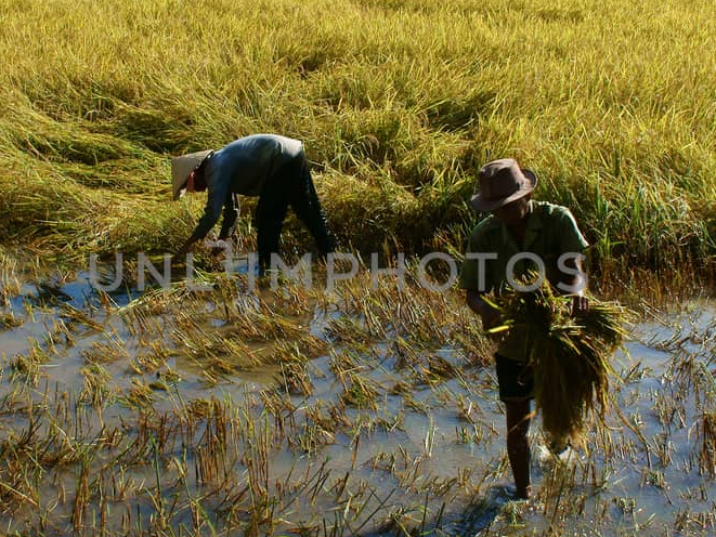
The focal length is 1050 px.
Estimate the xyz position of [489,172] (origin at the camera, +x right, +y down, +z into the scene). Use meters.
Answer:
(0.40, -0.30, 3.25)

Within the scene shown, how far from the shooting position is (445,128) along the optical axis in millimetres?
7459

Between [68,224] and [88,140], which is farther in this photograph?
[88,140]

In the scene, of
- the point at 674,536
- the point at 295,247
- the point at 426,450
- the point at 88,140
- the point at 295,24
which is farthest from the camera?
the point at 295,24

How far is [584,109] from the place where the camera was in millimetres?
7061

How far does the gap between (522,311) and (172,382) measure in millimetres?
1646

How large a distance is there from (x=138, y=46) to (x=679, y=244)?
5427mm

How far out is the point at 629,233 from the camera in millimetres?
5757

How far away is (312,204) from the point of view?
17.9 feet

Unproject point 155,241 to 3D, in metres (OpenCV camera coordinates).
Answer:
(-1.17, -0.15, 6.03)

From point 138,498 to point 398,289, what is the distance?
2235 mm

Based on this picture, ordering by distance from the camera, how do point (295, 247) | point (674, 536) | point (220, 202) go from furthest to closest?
point (295, 247) → point (220, 202) → point (674, 536)

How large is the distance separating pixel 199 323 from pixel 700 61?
5.48m

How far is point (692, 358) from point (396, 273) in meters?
1.69

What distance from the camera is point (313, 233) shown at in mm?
5496

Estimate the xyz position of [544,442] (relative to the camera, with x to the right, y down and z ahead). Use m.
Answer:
(0.66, 0.62, 3.75)

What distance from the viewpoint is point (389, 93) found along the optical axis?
25.6ft

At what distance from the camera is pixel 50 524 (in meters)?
3.24

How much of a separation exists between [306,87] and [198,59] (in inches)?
41.1

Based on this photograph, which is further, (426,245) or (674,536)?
(426,245)

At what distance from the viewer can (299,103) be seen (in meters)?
7.69

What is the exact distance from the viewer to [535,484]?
3545 mm
